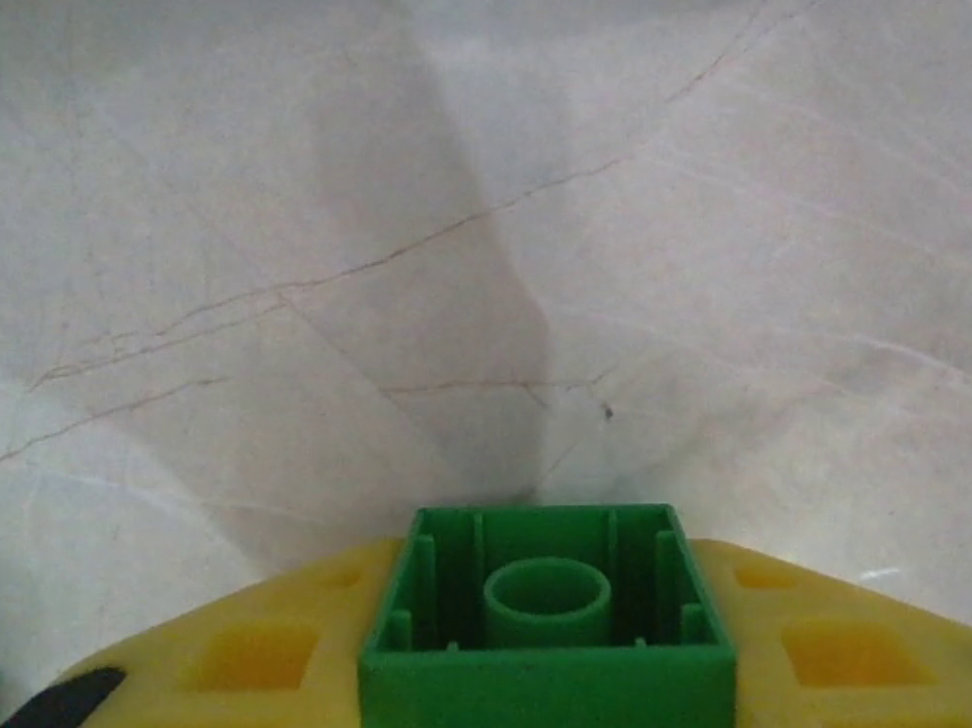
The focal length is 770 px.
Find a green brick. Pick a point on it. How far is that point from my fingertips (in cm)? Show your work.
Where the fingertips would meet: at (547, 583), depth ≈ 9.3 cm
Green brick: at (549, 631), depth ≈ 7.4 cm
Forward = object depth - fingertip depth = 7.4 - 9.3 = -1.9 cm
Right of the fingertips ≈ 0.0 cm
Down from the fingertips ≈ -0.2 cm
Straight-line distance = sqrt(forward^2 + right^2 + down^2) = sqrt((-1.9)^2 + 0.0^2 + (-0.2)^2) = 1.9 cm
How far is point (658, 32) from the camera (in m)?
0.092
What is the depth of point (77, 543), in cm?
9.3
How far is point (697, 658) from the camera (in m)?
0.062
